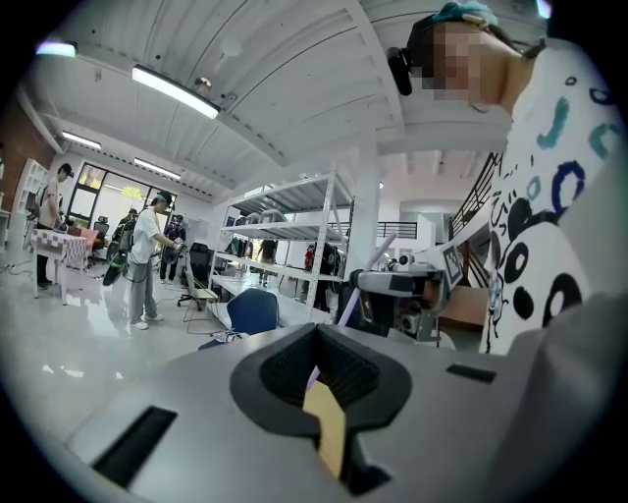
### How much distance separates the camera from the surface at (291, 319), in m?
1.222m

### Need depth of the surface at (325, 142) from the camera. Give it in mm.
2026mm

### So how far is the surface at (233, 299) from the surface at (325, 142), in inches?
96.5in

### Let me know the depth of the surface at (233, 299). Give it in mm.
1138mm

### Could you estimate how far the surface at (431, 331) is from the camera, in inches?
7.2in

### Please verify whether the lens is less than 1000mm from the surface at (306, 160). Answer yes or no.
No

